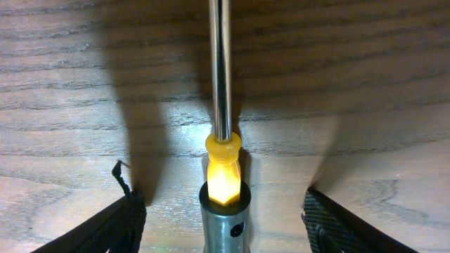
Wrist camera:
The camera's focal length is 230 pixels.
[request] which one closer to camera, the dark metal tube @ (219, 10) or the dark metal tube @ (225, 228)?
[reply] dark metal tube @ (219, 10)
